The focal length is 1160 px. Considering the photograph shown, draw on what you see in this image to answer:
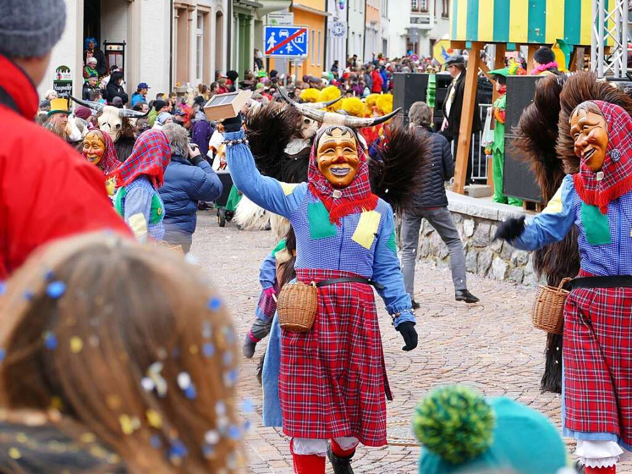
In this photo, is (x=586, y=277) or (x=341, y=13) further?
(x=341, y=13)

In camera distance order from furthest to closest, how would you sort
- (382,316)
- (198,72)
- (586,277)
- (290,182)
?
(198,72) → (382,316) → (290,182) → (586,277)

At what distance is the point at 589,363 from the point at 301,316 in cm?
127

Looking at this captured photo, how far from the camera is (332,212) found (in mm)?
5410

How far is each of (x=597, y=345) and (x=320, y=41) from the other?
53.0 meters

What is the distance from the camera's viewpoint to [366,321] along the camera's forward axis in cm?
533

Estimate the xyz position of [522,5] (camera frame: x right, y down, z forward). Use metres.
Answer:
(2.39, -2.68, 13.49)

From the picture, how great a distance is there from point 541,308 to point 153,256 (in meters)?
3.98

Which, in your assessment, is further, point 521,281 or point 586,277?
point 521,281

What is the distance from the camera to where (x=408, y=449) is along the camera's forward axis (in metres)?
6.22

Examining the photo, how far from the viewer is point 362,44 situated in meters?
70.8

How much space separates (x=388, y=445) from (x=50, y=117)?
5.17 metres

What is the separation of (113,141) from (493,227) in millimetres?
4431

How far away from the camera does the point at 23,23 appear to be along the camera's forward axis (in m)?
2.12

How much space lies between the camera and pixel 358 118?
5961 millimetres

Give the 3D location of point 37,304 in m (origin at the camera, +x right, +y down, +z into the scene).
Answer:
(-0.36, 0.09, 1.50)

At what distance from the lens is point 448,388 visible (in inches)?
87.8

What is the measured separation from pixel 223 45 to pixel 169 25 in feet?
26.1

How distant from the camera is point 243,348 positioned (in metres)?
8.10

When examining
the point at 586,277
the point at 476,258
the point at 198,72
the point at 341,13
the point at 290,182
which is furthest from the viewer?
the point at 341,13

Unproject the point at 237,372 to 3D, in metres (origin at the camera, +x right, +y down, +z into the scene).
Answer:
(-0.11, 0.19, 1.64)

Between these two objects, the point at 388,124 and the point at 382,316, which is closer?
the point at 388,124

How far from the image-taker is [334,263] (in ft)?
17.7
